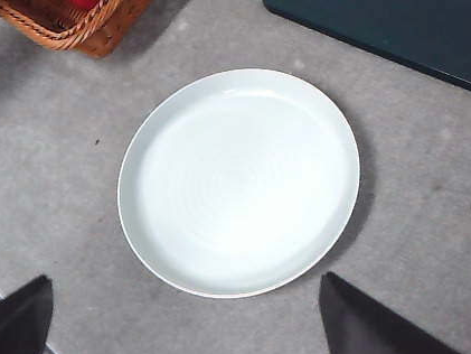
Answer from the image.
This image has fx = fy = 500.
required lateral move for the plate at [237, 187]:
Right
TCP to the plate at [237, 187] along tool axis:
252 millimetres
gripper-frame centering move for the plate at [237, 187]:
Right by 40 millimetres, down by 82 millimetres
